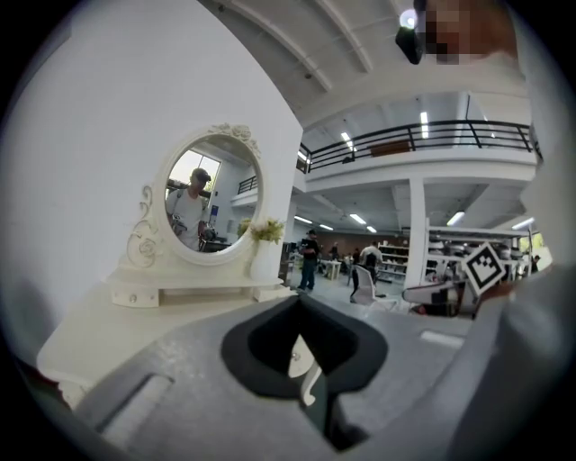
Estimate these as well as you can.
Q1. Is the point at 206,156 in excess of 1.5 feet from the lens?
A: No B: Yes
A1. B

Q2. Is the camera more than 30 feet away from the point at 299,183?
A: Yes B: No
A2. B

Q3. How much distance separates the camera from the point at 321,161?
A: 8 feet B: 11 feet
A3. B

Q4. Give me the range from the camera to the point at 391,150.
A: 5 feet B: 8 feet
A4. B

